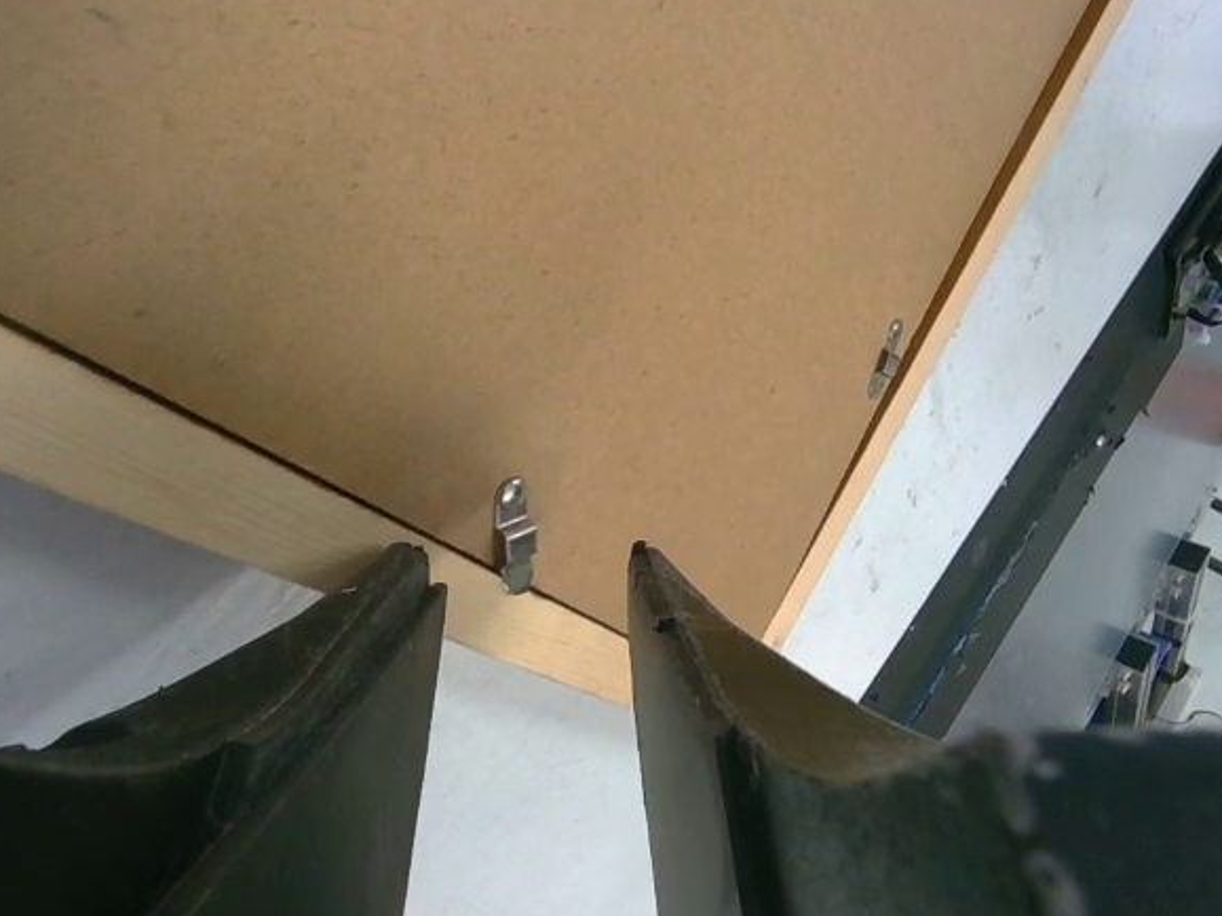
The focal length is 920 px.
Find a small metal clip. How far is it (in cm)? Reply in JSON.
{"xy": [513, 530], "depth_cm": 17.1}
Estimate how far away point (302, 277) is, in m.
0.13
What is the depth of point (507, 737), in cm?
22.3
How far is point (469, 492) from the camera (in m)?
0.16
